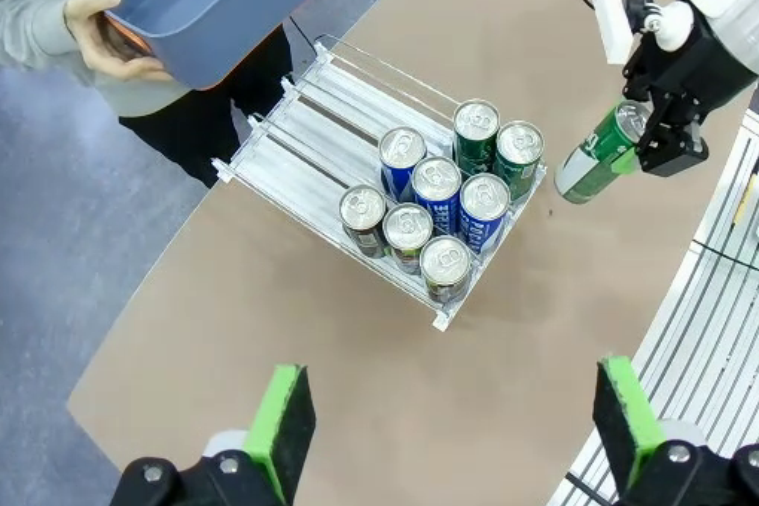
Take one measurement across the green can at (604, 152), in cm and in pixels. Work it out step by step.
Real size ≈ 5.3 cm
Opposite edges: (588, 137), (627, 174)
Size in pixels = sqrt((627 - 588)^2 + (174 - 137)^2) = 54 px
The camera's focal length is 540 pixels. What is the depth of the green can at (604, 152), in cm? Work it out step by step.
Depth = focal length * real size / size in pixels = 540 * 5.3 / 54 = 53.0 cm
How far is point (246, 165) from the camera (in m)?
0.705
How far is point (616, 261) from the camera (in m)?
0.668
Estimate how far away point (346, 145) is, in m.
0.717
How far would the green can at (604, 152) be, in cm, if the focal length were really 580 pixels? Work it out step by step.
Depth = focal length * real size / size in pixels = 580 * 5.3 / 54 = 56.9 cm
